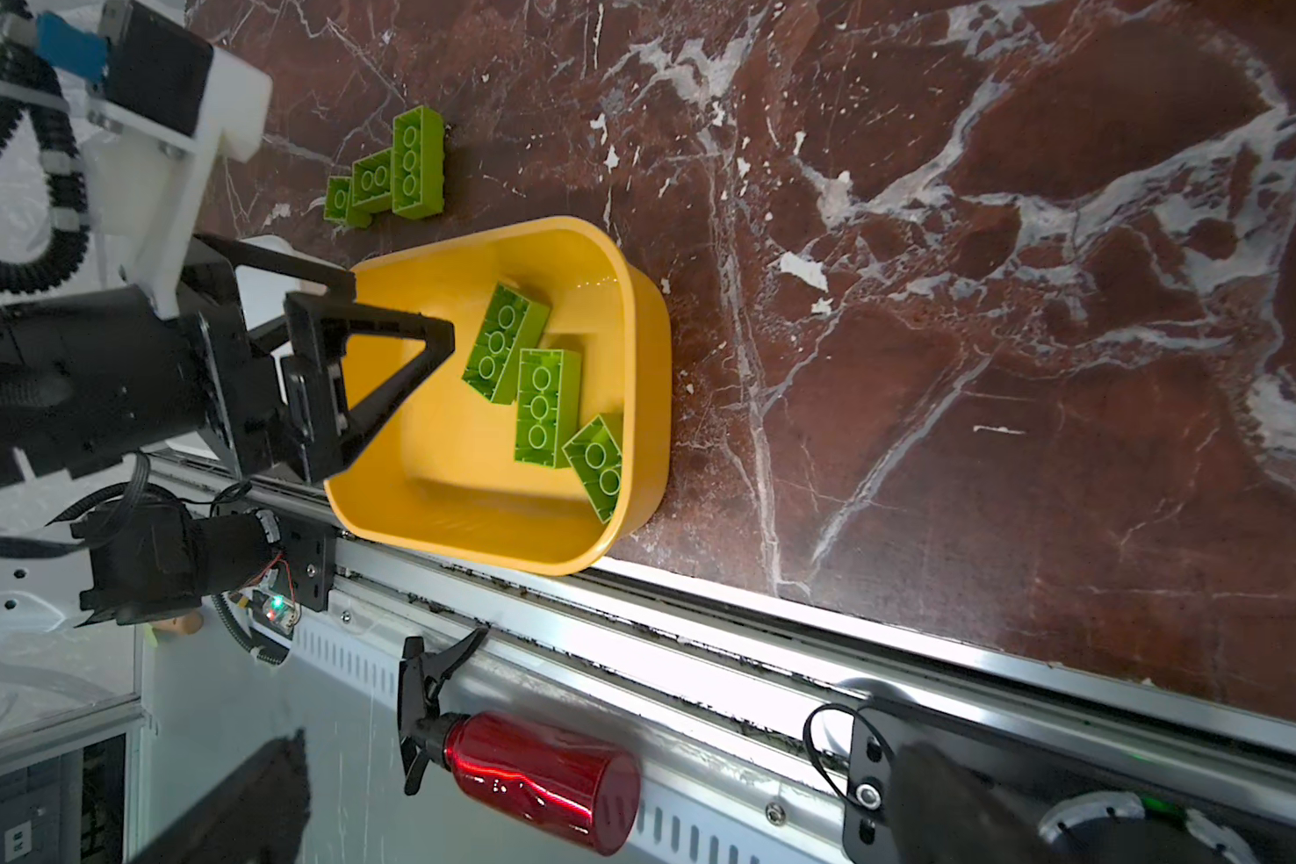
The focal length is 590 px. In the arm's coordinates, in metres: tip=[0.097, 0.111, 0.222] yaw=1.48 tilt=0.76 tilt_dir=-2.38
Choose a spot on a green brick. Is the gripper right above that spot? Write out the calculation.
Green brick: at (550, 370)
Going straight down, the gripper lands at: (860, 545)
Gap right in the picture: about -0.160 m
Gap up in the picture: about 0.083 m
Picture right, in the arm's axes = (cos(yaw), sin(yaw)) = (cos(1.48), sin(1.48)) = (0.091, 0.996)
Picture up, in the arm's axes = (-sin(yaw), cos(yaw)) = (-0.996, 0.091)
Move = gap right * picture right + gap up * picture up = -0.160 * (0.091, 0.996) + 0.083 * (-0.996, 0.091) = (-0.097, -0.152) m
Goal = tip + move = (0.097, 0.111) + (-0.097, -0.152) = (0.000, -0.041) m
Length of the move = sqrt((-0.097)^2 + (-0.152)^2) = 0.180 m
Lined up (within 0.02 m)? 0.180 >= 0.02, so no
